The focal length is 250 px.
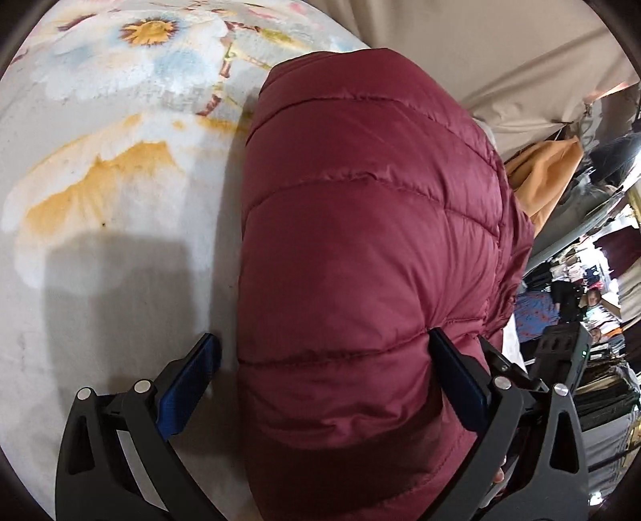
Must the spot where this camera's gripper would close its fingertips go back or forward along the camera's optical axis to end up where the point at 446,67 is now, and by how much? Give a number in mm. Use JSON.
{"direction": "forward", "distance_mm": 270}

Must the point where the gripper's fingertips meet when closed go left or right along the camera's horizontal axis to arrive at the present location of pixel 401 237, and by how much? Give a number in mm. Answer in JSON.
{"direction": "right", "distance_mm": 33}

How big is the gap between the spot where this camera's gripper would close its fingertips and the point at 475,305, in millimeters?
104

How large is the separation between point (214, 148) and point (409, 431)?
0.191 m

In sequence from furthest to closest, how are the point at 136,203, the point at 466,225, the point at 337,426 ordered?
the point at 466,225, the point at 136,203, the point at 337,426

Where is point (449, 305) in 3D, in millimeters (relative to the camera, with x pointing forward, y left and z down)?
(117, -70, 24)

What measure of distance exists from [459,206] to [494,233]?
55 millimetres

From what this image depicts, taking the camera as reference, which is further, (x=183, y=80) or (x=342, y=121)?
(x=183, y=80)

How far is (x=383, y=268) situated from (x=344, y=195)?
32 millimetres

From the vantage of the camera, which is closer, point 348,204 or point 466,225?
point 348,204

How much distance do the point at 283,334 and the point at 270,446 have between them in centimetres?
4.9

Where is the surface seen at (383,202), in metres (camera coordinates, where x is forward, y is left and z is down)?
(0.095, -0.026, -0.024)

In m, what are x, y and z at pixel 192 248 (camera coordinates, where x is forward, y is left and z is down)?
(0.112, 0.064, -0.006)

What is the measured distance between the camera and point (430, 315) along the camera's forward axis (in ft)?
0.343

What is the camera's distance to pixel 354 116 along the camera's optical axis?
0.106 meters

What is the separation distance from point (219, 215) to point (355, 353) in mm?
101

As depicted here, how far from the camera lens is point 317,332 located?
0.266ft

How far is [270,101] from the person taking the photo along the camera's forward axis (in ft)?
0.438

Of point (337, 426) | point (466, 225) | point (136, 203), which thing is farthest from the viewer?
point (466, 225)

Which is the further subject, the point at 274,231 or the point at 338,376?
the point at 274,231

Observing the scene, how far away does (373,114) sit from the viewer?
107mm

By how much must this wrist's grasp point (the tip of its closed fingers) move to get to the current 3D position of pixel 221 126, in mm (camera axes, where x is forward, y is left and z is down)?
(20, 71, -133)

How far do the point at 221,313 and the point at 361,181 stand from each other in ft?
0.289

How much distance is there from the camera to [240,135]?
158mm

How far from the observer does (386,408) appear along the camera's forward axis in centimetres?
8.0

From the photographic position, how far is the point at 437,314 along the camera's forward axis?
0.359ft

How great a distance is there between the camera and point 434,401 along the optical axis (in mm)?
90
